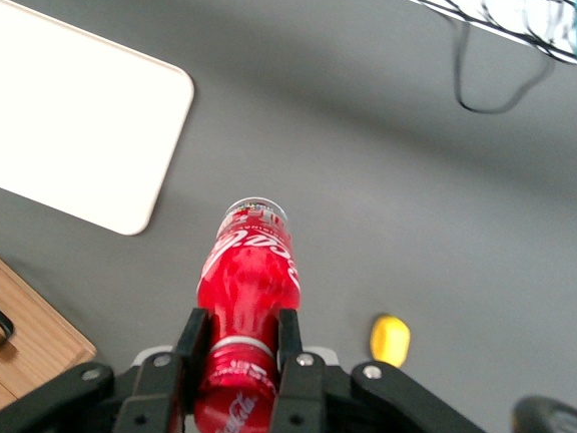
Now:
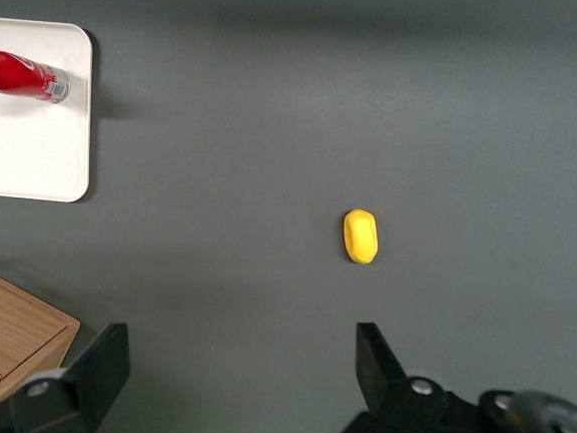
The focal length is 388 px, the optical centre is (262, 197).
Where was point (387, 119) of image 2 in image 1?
[444, 242]
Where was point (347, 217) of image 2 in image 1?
[381, 321]
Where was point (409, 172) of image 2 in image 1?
[448, 295]
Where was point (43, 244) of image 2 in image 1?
[82, 264]
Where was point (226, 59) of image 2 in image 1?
[316, 145]
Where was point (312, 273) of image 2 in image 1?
hidden
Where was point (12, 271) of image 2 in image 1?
[42, 281]
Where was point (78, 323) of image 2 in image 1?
[94, 349]
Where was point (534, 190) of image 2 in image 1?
[552, 341]
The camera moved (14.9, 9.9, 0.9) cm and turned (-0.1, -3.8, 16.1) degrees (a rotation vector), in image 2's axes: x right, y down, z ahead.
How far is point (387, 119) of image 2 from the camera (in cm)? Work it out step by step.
Same point in image 1: (444, 242)
Lens distortion: small
Corrected for the turn = (444, 242) rotated by (0.1, 3.8, -16.1) degrees = (482, 185)
Parallax in x = 482 - 387 = 95 px
Pixels from centre = 482 - 262 = 220 px
Depth = (focal length * move right - pixels from centre * move ahead) / parallax = (388 * 14.9 - 220 * 0.9) / 95 = (5781.2 - 198) / 95 = 5583.2 / 95 = 58.8 cm
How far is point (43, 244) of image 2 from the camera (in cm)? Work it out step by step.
Same point in image 1: (82, 264)
Lens distortion: small
Corrected for the turn = (82, 264) rotated by (0.1, 3.8, -16.1) degrees = (137, 304)
Parallax in x = 137 - 43 = 94 px
Pixels from centre = 137 - 262 = -125 px
Depth = (focal length * move right - pixels from centre * move ahead) / parallax = (388 * 14.9 - (-125) * 0.9) / 94 = (5781.2 - (-112.5)) / 94 = 5893.7 / 94 = 62.7 cm
